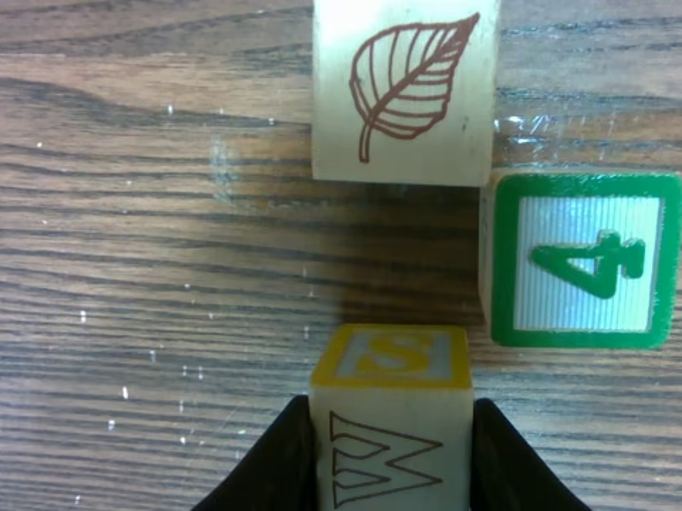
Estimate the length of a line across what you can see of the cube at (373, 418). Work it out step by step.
Physical size ~ 2.8 cm
Endpoints: (311, 418), (472, 418)
Size in the image = 472 - 311 = 161 px
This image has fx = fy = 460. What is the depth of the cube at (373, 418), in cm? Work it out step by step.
Depth = focal length * physical size / size in the image = 460 * 2.8 / 161 = 8.0 cm
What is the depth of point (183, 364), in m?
0.12
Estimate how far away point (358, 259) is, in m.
0.11
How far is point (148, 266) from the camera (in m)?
0.11
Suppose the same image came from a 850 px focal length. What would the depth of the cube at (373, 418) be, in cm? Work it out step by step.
Depth = focal length * physical size / size in the image = 850 * 2.8 / 161 = 14.8 cm
